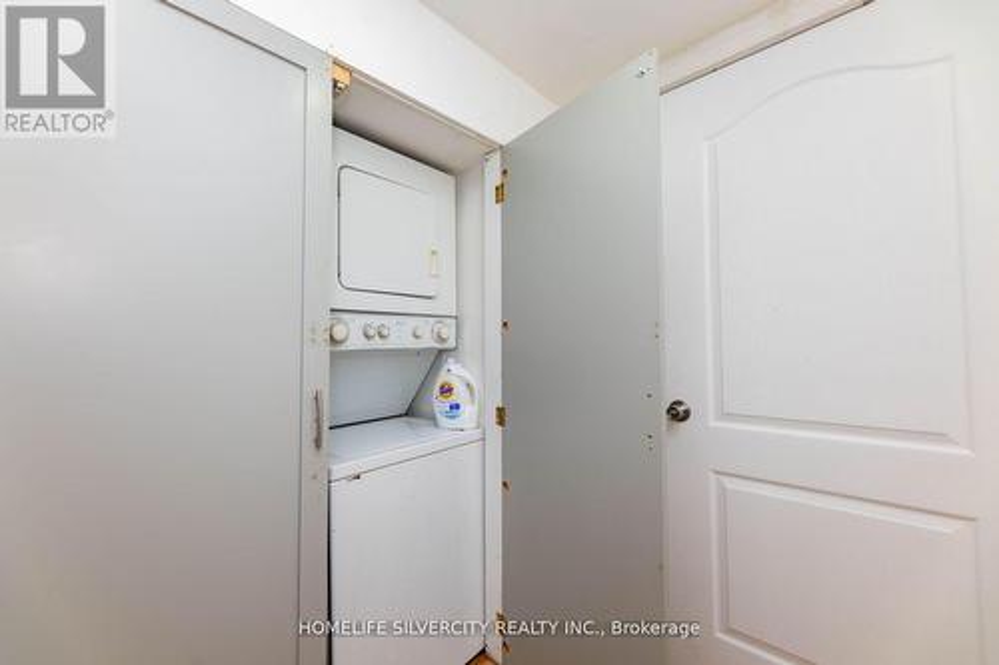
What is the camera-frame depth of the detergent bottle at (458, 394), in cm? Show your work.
Edge pixels: (454, 358), (454, 430)
Actual span across the view ≈ 34.8 cm
Span in pixels = 430 - 358 = 72 px
Focal length ≈ 360 px
Distance = focal length × actual span / span in pixels = 360 × 34.8 / 72 = 174.0 cm
